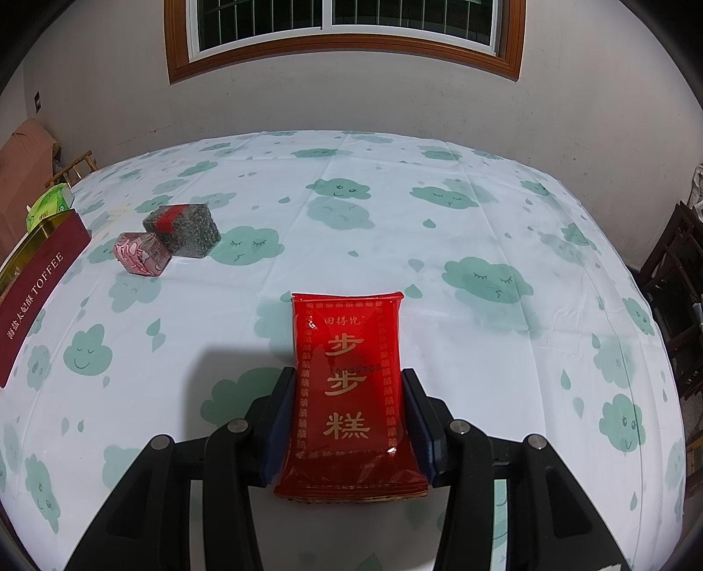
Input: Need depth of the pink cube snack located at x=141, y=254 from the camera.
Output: 15.4 cm
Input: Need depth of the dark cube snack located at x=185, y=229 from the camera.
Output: 16.5 cm
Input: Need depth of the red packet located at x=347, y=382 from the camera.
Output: 11.1 cm
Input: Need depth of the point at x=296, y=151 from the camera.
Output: 33.8 cm
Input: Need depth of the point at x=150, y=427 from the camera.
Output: 10.5 cm
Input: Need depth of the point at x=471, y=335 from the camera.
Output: 14.6 cm
